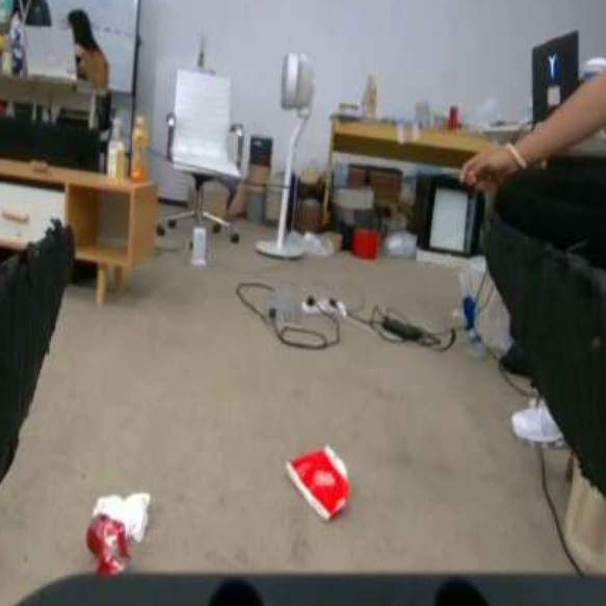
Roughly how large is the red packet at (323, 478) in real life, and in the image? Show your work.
Physical size: about 13.9 cm
Endpoints: (305, 455), (344, 506)
Size in pixels = sqrt((344 - 305)^2 + (506 - 455)^2) = 64 px
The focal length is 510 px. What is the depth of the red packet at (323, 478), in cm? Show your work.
Distance = focal length * physical size / size in pixels = 510 * 13.9 / 64 = 110.8 cm
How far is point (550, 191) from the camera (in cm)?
120.9
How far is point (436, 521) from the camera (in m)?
1.122
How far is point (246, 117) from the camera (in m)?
5.068
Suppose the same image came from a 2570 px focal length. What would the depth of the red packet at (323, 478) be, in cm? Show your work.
Distance = focal length * physical size / size in pixels = 2570 * 13.9 / 64 = 558.2 cm
